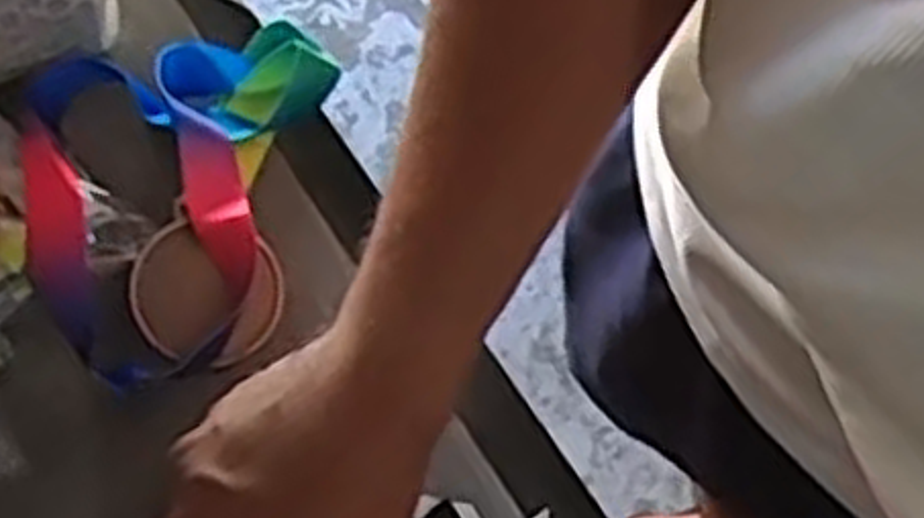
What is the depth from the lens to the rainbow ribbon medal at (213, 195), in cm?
60.7
